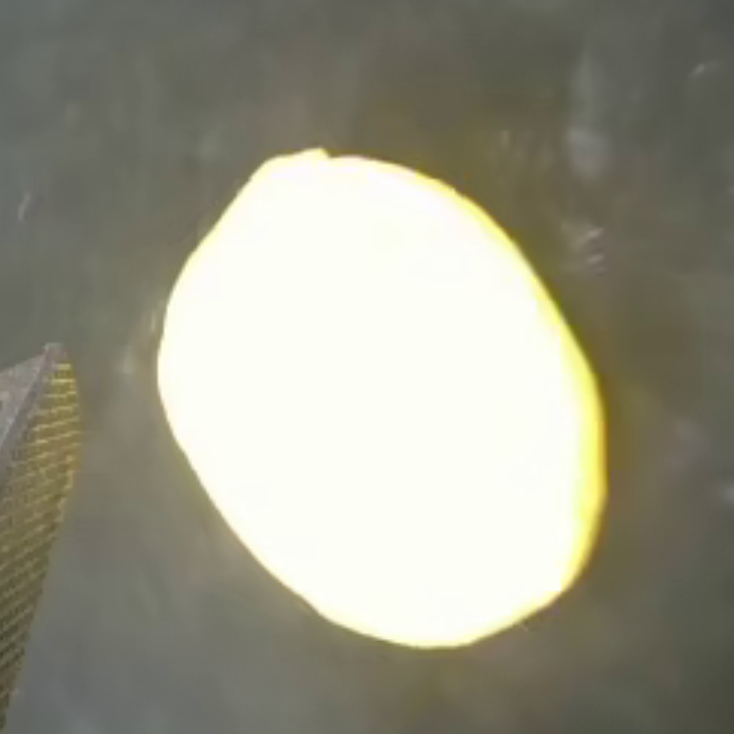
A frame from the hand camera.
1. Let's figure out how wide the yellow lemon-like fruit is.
2.3 inches.
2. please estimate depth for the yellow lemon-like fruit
5.5 inches.
